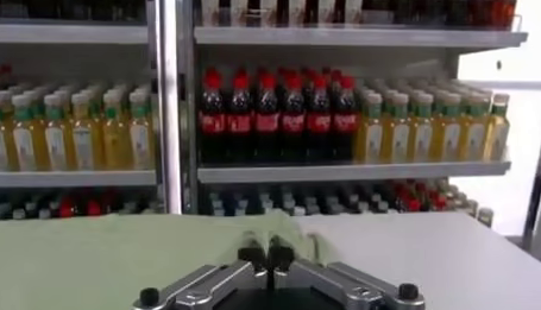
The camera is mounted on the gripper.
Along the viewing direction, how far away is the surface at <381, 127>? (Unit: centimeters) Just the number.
108.2
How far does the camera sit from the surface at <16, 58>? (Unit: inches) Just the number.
47.9
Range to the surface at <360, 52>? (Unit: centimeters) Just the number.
137.6
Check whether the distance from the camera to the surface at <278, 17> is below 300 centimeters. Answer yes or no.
yes
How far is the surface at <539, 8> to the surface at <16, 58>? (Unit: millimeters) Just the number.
1976
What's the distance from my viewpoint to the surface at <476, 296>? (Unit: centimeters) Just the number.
40.0
